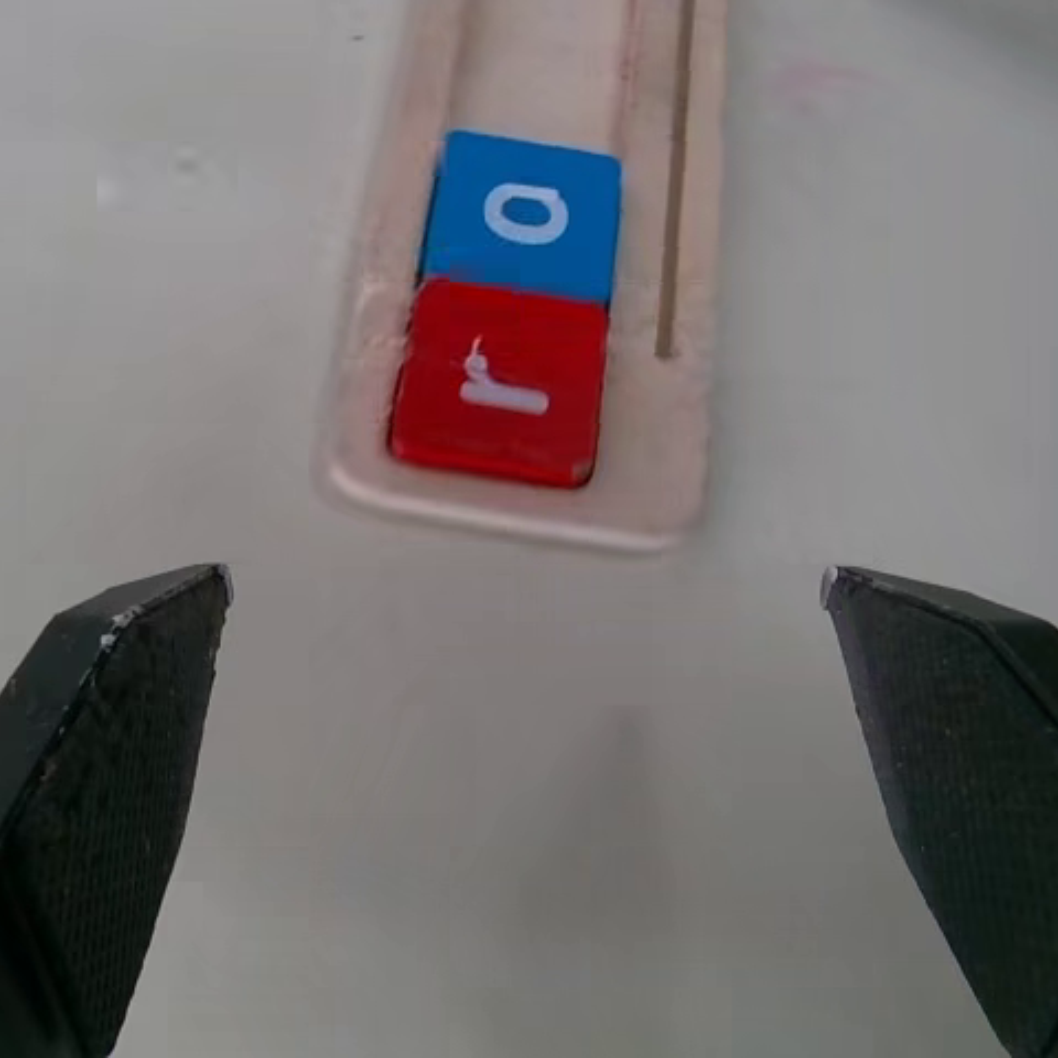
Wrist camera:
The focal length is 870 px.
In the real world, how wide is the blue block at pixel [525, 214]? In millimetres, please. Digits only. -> 31
